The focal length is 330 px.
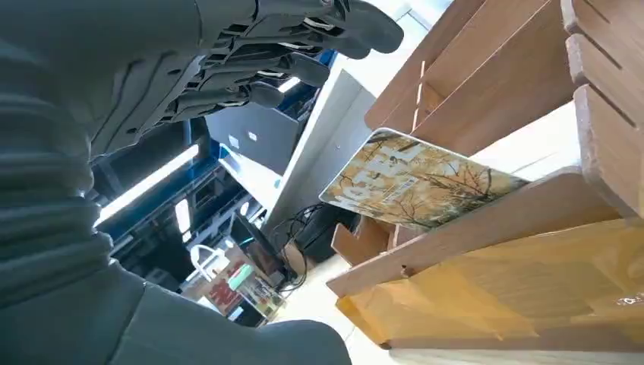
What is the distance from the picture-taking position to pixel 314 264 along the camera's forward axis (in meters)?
1.041

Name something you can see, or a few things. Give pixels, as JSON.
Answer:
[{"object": "card", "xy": [418, 182]}]

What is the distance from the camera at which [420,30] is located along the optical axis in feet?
1.722

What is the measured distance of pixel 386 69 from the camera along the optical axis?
48.1 centimetres
